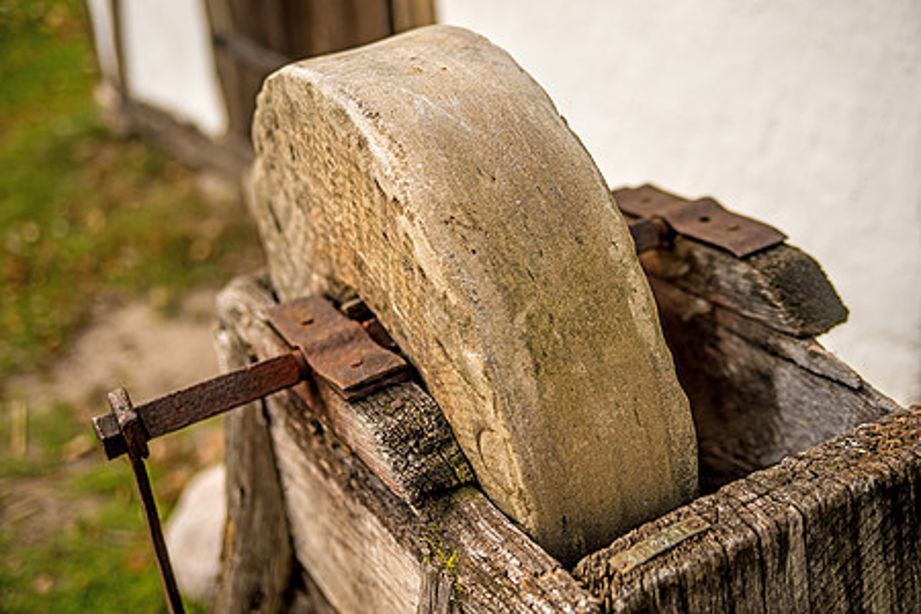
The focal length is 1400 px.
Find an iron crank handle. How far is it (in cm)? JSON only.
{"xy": [203, 402], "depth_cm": 105.7}
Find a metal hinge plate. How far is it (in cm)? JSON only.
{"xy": [336, 346], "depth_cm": 106.0}
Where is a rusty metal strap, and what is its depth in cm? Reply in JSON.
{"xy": [700, 220], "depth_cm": 121.9}
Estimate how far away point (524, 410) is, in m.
0.960
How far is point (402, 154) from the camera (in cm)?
98.2
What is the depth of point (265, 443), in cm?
123.7
